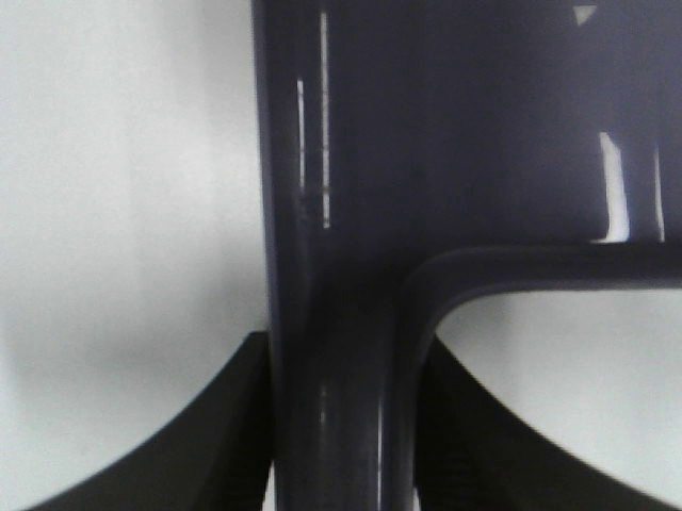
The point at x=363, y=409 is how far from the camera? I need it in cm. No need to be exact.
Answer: 12 centimeters.
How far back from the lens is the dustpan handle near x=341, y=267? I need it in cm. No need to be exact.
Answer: 12 centimeters.
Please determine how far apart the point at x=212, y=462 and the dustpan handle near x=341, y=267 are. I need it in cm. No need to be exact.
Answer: 5 centimeters.
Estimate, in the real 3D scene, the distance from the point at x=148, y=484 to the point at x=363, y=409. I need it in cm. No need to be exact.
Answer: 7 centimeters.
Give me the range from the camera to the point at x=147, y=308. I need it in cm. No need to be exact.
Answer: 12 centimeters.
